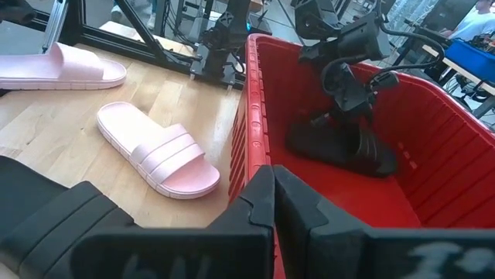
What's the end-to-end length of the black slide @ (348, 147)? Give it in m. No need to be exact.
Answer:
0.26 metres
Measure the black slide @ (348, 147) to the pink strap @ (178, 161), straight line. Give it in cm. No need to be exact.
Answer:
38 centimetres
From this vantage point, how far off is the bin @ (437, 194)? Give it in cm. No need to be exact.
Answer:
50 centimetres
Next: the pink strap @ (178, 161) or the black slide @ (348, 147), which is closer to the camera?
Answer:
The pink strap
